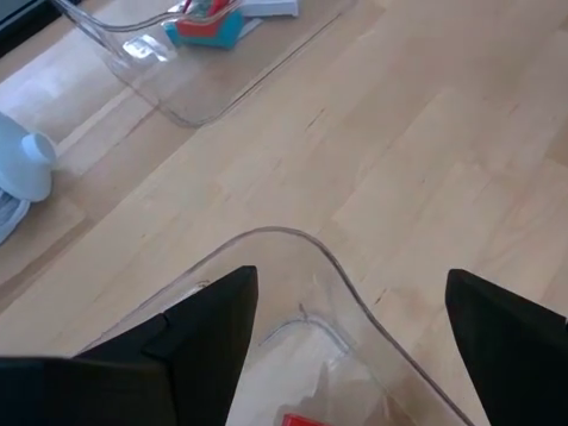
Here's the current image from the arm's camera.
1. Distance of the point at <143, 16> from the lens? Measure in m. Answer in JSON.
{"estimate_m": 0.416}
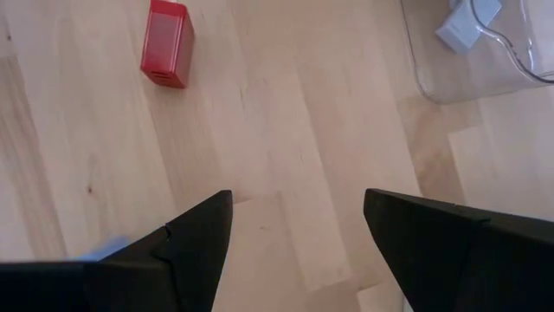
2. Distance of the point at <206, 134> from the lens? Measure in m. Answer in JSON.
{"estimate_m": 0.259}
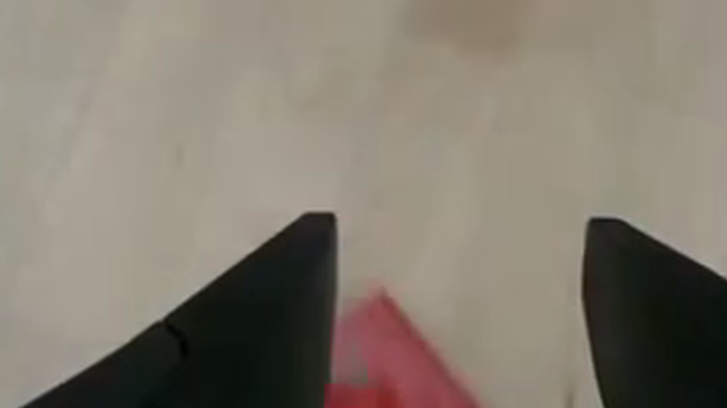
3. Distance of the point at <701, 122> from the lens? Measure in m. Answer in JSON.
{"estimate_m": 0.325}
